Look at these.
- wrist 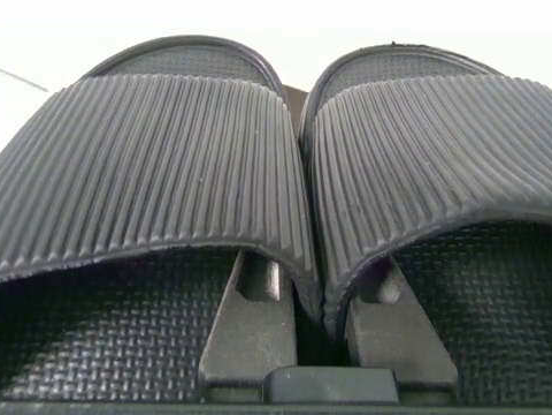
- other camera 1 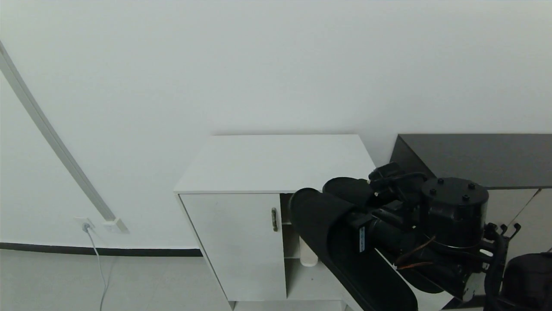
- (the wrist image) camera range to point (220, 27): 389 mm
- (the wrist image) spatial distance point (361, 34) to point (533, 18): 181 mm
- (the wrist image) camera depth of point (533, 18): 379 mm
